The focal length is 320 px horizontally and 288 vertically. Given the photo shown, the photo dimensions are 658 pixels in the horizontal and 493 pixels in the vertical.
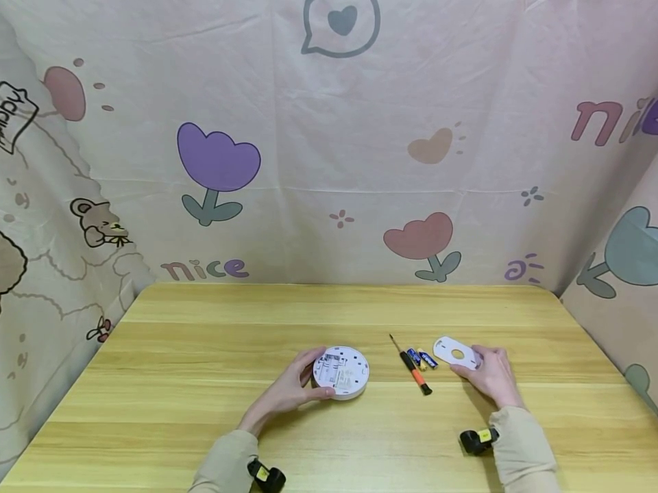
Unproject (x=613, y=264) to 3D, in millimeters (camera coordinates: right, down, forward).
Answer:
(523, 37, 589)

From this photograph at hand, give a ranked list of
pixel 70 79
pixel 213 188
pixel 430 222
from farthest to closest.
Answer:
pixel 430 222 > pixel 213 188 > pixel 70 79

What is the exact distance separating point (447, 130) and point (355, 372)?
1.602ft

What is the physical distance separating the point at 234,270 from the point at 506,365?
0.59 meters

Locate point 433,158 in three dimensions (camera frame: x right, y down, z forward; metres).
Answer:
(0.187, -0.175, 0.570)

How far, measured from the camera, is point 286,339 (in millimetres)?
650

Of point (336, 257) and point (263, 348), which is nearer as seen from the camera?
point (263, 348)

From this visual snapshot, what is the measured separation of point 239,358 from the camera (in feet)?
1.99

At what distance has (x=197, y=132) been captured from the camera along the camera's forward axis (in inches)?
20.67

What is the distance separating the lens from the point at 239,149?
54.4 cm

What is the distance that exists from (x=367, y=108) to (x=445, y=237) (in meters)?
0.35

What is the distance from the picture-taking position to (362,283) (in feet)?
2.61

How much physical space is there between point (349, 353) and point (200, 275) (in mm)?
420

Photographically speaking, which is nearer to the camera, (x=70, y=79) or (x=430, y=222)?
(x=70, y=79)

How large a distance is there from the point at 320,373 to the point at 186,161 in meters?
0.48

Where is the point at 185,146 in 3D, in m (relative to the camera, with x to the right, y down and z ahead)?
(-0.247, -0.191, 0.543)

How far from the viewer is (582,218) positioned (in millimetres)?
645

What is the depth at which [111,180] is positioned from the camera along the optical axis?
570mm

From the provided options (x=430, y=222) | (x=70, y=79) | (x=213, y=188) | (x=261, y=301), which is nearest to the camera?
(x=70, y=79)

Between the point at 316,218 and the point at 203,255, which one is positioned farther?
the point at 203,255

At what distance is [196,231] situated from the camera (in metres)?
0.67

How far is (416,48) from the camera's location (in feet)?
1.47

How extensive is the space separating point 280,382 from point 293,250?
31.2 cm
